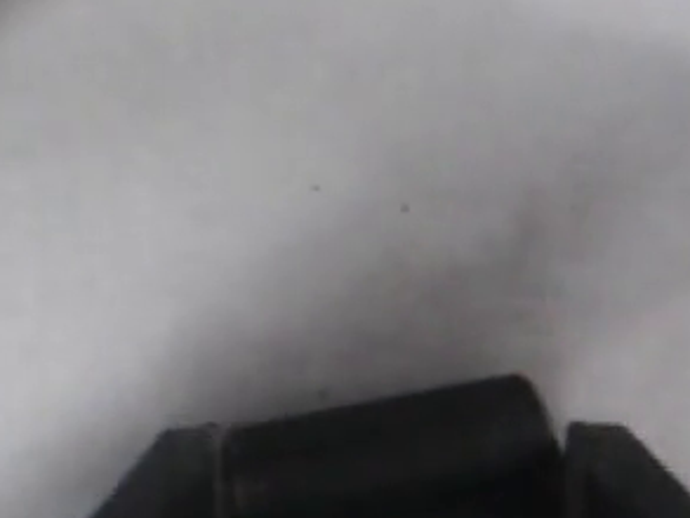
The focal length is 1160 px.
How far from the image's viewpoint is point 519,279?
0.139m

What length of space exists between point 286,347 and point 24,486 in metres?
0.032

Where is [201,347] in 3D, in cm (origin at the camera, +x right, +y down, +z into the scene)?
(-1.6, 1.0, 13.1)

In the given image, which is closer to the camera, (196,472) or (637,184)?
(196,472)

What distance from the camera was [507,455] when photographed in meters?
0.126

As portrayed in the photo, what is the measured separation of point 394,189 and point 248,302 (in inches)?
0.83

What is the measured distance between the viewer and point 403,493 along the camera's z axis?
123 mm

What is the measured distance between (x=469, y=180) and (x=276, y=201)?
2.3 centimetres

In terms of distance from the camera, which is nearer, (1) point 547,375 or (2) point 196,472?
(2) point 196,472

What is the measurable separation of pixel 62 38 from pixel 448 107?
0.044m

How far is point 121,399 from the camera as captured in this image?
130 millimetres

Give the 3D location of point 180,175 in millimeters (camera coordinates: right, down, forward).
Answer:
(-18, -9, 128)

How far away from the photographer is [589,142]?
0.454 ft

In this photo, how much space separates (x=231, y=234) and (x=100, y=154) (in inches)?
0.66

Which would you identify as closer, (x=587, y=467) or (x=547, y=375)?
(x=587, y=467)

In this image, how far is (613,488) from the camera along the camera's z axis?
0.325 feet

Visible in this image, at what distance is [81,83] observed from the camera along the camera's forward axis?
0.124m

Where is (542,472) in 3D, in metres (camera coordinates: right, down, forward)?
(0.021, 0.023, 0.126)

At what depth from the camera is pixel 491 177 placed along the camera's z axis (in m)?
0.136

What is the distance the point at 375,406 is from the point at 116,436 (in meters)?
0.029

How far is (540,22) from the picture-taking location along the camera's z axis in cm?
13.5
